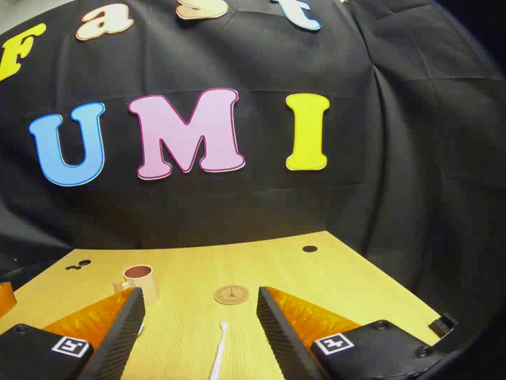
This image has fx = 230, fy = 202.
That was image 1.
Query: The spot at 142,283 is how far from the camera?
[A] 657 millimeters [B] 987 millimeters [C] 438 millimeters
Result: [C]
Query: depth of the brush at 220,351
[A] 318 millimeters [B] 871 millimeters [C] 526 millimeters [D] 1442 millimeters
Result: [A]
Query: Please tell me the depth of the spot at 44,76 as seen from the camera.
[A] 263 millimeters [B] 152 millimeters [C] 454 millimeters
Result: [C]
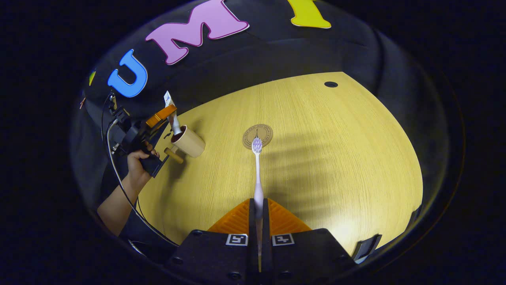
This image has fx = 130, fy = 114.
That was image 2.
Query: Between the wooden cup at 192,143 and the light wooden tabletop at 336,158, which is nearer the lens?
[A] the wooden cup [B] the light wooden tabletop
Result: [B]
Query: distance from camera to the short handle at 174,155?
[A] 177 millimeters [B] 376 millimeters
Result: [B]
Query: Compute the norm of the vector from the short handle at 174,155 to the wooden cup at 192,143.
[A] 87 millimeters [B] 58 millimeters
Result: [A]
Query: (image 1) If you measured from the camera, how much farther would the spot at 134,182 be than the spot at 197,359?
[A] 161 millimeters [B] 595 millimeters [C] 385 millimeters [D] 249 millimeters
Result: [C]
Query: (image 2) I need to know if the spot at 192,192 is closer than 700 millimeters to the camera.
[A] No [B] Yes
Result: [B]
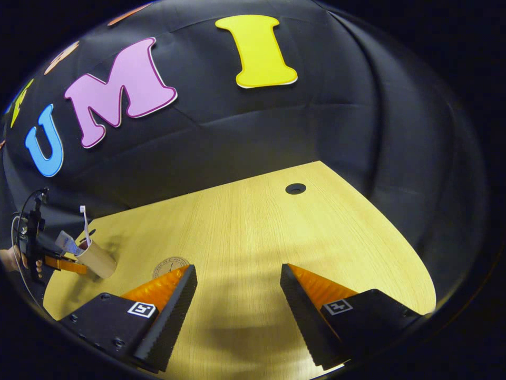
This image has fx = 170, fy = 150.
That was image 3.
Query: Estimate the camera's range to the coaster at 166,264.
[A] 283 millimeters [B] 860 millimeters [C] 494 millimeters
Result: [A]
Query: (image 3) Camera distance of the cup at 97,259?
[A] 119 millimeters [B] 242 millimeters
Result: [B]
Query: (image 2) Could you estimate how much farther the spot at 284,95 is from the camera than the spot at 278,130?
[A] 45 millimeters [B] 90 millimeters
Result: [B]
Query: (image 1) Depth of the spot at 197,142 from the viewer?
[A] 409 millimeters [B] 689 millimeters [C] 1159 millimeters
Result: [B]
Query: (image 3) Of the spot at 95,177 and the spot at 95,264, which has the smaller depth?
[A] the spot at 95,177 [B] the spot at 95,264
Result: [B]
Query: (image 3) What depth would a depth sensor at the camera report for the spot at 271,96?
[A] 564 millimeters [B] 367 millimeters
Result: [B]
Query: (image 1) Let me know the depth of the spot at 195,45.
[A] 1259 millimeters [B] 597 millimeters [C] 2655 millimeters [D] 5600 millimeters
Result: [B]
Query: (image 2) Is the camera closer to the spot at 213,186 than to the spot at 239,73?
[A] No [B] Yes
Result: [B]
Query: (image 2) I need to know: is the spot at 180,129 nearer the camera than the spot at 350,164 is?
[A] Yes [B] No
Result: [B]
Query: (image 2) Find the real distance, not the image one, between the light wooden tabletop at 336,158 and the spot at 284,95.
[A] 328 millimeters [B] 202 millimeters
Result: [A]
